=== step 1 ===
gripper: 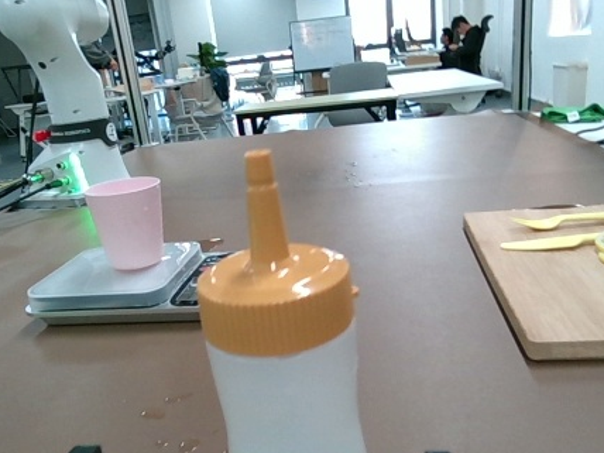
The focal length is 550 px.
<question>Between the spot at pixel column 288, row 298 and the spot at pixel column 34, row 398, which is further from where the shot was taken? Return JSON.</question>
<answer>{"answer": "spot at pixel column 34, row 398"}</answer>
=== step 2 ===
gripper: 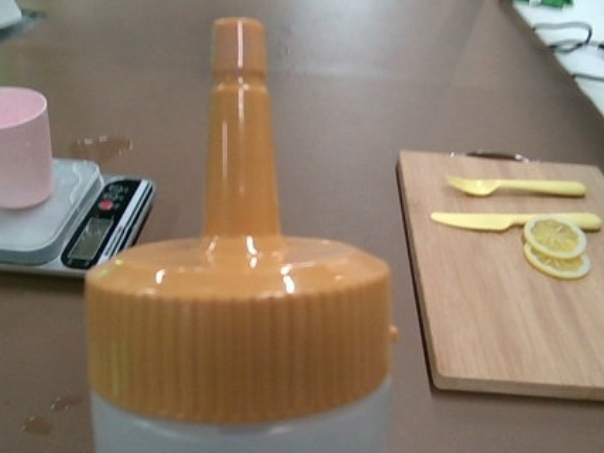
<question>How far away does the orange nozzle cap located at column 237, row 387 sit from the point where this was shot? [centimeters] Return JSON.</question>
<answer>{"answer_cm": 8.0}</answer>
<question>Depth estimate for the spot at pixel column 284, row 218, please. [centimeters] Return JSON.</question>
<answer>{"answer_cm": 55.8}</answer>
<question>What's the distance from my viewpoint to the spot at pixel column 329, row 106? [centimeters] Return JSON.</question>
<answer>{"answer_cm": 77.3}</answer>
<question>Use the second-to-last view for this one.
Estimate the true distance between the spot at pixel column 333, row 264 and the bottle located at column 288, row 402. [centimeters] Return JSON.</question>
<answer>{"answer_cm": 4.8}</answer>
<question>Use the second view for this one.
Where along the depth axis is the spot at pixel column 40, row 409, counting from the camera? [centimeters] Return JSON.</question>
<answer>{"answer_cm": 36.4}</answer>
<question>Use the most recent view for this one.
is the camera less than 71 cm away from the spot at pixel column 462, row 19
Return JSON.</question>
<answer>{"answer": false}</answer>
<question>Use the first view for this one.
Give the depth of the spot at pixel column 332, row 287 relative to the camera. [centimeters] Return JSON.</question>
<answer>{"answer_cm": 17.3}</answer>
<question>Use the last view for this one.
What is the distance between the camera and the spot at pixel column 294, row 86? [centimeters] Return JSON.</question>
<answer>{"answer_cm": 82.0}</answer>
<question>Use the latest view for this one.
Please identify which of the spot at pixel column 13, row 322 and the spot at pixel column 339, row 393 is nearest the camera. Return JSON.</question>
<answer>{"answer": "spot at pixel column 339, row 393"}</answer>
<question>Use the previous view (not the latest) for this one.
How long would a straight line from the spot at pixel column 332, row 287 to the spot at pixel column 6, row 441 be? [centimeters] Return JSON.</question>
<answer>{"answer_cm": 32.0}</answer>
